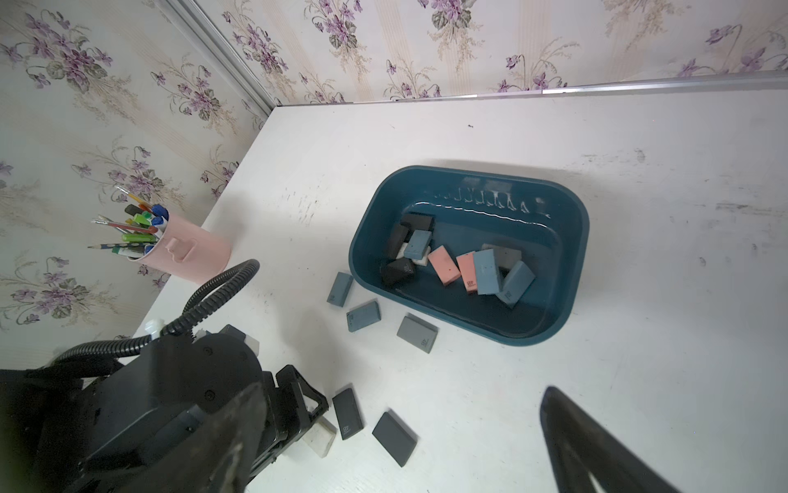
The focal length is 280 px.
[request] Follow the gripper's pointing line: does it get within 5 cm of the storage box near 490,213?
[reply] No
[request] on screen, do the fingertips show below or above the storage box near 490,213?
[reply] Below
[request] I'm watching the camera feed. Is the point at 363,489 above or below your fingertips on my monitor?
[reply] Below
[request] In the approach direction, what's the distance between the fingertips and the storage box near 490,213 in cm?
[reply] Approximately 27.9 cm
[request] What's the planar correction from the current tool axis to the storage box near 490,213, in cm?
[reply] 11.9 cm to the right / 3.8 cm down
